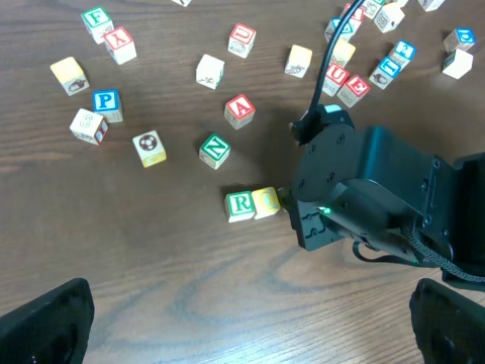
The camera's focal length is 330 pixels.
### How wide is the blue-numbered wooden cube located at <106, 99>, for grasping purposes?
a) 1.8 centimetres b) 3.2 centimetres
b

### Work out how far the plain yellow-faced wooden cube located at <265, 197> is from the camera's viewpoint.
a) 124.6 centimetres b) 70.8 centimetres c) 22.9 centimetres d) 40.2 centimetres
d

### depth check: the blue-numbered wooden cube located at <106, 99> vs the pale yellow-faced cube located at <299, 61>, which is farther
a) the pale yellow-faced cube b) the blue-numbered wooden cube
a

